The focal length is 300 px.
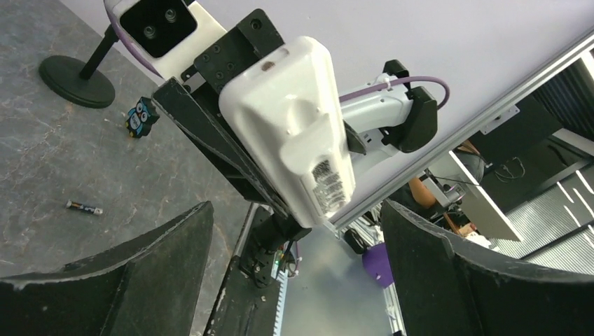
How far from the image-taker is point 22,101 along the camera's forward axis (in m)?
0.442

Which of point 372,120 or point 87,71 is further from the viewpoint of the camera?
point 87,71

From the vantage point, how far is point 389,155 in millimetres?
490

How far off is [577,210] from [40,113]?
478.9cm

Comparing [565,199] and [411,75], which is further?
[565,199]

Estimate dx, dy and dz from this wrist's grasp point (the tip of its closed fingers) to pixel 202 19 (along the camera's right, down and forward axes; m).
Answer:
(-0.069, -0.127, 0.068)

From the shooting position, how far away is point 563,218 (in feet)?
11.647

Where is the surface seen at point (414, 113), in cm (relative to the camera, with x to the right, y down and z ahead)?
(15.4, -7.5, 41.2)

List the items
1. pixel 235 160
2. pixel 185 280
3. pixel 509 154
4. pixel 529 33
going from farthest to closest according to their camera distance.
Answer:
1. pixel 509 154
2. pixel 529 33
3. pixel 235 160
4. pixel 185 280

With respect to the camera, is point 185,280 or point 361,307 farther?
point 361,307

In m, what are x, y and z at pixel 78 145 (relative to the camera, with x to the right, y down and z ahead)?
(-0.346, -0.035, 0.464)

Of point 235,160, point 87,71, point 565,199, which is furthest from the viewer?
point 565,199

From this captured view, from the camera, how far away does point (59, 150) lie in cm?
43.5

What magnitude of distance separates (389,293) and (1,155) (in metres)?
0.972

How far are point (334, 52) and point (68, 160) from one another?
596 millimetres

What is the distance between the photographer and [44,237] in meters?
0.351

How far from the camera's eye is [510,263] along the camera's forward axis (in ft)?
0.250

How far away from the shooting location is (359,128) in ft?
1.356

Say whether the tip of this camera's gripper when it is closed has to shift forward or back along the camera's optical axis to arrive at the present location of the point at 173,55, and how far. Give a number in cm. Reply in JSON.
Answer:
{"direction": "forward", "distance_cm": 6.9}

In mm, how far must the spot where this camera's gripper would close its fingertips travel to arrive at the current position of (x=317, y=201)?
35

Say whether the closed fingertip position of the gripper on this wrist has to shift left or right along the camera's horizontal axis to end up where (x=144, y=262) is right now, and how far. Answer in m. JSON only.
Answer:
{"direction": "left", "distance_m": 0.041}

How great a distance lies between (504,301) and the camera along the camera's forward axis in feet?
0.196

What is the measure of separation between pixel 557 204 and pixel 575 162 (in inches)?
21.30

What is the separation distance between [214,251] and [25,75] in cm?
41.5

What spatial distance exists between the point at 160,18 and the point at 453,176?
1000mm

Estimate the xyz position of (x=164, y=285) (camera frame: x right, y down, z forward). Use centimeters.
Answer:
(-4.4, 3.8, 9.6)

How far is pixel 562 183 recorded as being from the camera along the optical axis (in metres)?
3.665
